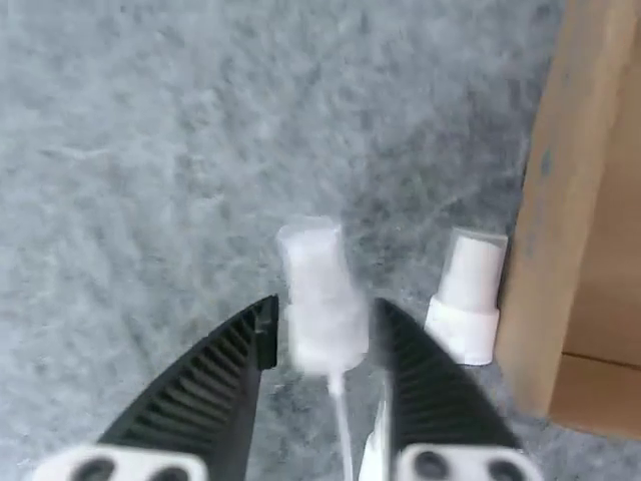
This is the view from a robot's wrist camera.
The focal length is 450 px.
Prompt: i need the depth for the point at 45,425
Use a full sentence.
Response: The z-distance from the camera to the point at 45,425 is 20.6cm.

Prompt: please estimate depth for the point at 626,342
Use a full sentence.
Response: From the viewpoint of this photo, the point at 626,342 is 16.1cm away.

Prompt: Tell me the distance from the viewpoint to the point at 458,260. Use a full sentence.
Response: In camera coordinates, the point at 458,260 has a depth of 15.8cm.

Prompt: how far the point at 248,141 from the point at 45,425
Use a full sentence.
Response: The point at 248,141 and the point at 45,425 sit about 16.1cm from each other.

